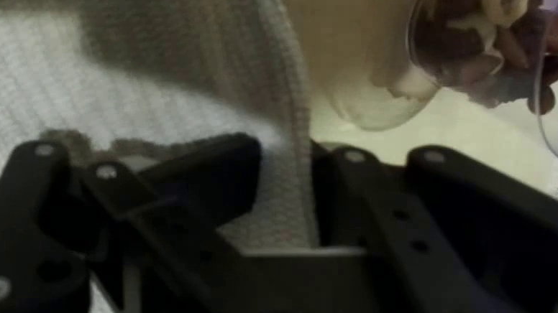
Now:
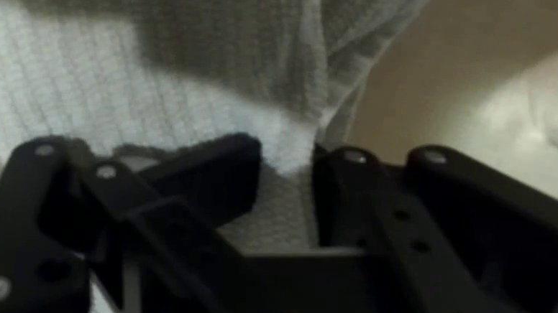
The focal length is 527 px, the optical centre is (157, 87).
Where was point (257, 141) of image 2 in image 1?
moved
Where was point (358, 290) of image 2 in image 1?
on the gripper
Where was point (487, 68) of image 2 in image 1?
hidden
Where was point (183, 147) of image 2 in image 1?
moved
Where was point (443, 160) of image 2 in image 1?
on the gripper
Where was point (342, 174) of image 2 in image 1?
on the gripper
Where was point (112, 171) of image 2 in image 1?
on the gripper
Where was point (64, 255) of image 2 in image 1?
on the gripper
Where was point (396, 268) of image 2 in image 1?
on the gripper
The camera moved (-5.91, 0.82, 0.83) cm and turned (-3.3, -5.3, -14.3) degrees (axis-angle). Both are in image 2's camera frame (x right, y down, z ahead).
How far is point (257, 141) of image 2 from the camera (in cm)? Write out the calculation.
Same point in image 1: it moved, so can't triangulate
Depth ≈ 13.5 cm
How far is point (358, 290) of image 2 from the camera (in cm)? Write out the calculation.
Same point in image 1: it moves with the camera, so can't triangulate
Depth ≈ 8.8 cm
